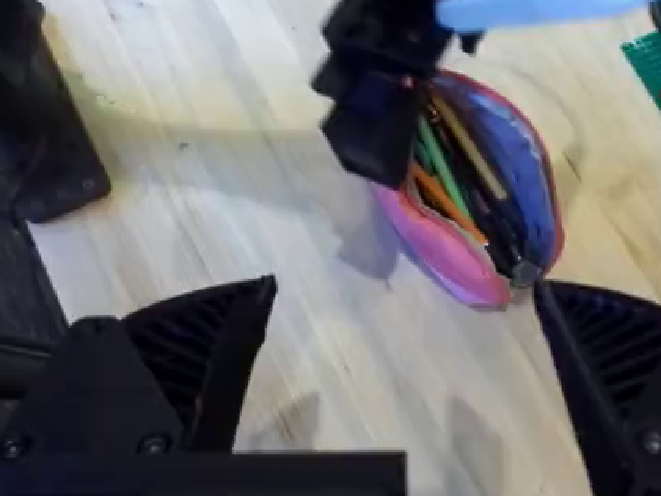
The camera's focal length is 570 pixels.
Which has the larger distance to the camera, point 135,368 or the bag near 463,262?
the bag near 463,262

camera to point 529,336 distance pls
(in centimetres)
47.7 centimetres

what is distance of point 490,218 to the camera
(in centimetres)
45.7 centimetres

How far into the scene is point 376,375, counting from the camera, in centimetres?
46.9 centimetres

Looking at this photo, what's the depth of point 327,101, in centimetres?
53.5 centimetres

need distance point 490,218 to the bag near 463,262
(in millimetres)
60 millimetres

